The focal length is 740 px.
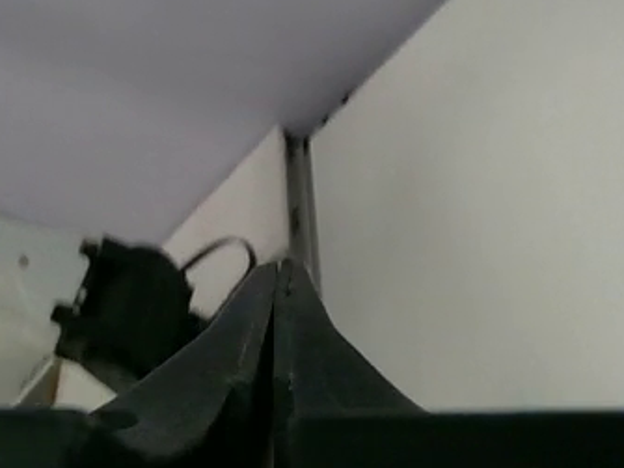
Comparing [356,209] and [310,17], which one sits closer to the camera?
[356,209]

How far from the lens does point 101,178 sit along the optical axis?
0.78 meters

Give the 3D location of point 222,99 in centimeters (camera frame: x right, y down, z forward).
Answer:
(-8.8, -13.2, 71.4)

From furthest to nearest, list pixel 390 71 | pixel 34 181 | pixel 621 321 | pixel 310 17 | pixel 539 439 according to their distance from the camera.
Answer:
pixel 34 181 → pixel 310 17 → pixel 390 71 → pixel 621 321 → pixel 539 439

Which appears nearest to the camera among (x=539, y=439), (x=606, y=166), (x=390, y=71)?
(x=539, y=439)

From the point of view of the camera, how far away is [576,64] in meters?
0.41

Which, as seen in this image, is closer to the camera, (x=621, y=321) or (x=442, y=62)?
(x=621, y=321)

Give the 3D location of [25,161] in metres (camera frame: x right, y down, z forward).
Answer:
(-0.299, -0.076, 0.761)

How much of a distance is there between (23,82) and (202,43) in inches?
7.11

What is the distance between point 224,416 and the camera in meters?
0.08

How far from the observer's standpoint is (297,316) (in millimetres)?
114

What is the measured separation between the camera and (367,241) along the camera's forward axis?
50.2 cm

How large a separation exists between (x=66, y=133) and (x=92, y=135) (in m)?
0.03

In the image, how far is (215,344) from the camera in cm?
10.2

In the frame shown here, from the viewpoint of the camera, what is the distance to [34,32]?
2.179ft

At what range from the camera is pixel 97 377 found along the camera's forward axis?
0.47m

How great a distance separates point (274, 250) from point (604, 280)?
0.32m

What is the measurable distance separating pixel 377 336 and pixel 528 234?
11.5 centimetres

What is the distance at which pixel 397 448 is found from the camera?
34 millimetres

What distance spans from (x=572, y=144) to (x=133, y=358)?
0.28 metres

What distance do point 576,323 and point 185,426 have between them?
0.28 metres

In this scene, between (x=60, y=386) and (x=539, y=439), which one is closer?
(x=539, y=439)

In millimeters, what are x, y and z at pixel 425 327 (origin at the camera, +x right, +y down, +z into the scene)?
(62, 51, 409)
